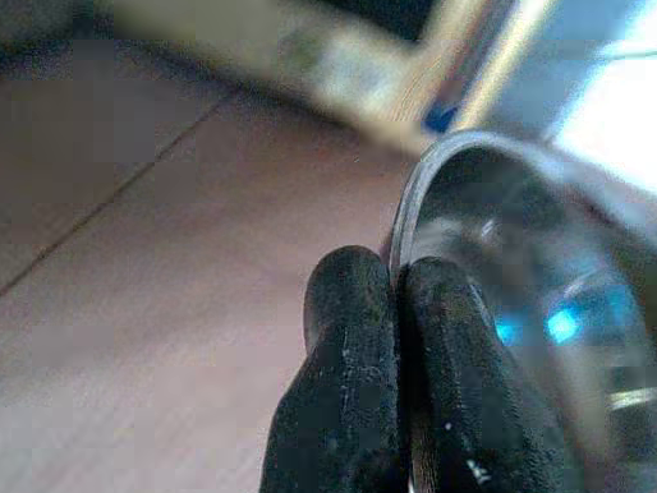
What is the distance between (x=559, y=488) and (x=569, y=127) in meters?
0.42

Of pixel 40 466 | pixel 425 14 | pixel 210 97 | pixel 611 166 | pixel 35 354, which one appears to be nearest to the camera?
pixel 40 466

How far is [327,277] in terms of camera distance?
9.3cm

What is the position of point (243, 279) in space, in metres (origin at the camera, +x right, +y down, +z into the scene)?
(-0.034, 0.014, 0.212)

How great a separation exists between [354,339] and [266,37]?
21.8 cm

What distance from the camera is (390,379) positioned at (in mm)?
64

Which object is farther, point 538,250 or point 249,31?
point 249,31

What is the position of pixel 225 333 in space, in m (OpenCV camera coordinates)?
(-0.037, 0.032, 0.190)

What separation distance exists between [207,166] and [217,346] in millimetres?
105

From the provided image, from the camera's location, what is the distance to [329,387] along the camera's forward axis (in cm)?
6.2

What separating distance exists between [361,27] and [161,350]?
0.552ft

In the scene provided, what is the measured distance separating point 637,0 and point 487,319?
15.21 inches

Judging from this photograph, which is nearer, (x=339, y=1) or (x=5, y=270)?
(x=5, y=270)

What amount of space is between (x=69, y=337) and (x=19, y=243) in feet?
0.15

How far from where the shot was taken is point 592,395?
0.18 m

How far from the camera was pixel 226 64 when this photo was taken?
0.869ft

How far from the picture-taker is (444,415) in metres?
0.06

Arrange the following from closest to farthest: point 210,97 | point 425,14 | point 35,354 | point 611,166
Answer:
1. point 35,354
2. point 425,14
3. point 210,97
4. point 611,166

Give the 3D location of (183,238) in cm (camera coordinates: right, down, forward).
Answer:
(-6.0, -0.3, 21.9)

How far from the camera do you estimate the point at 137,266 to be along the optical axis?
0.659 ft

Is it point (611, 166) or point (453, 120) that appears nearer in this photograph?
point (453, 120)

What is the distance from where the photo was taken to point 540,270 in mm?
182

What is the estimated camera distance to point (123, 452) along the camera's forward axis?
0.15 meters
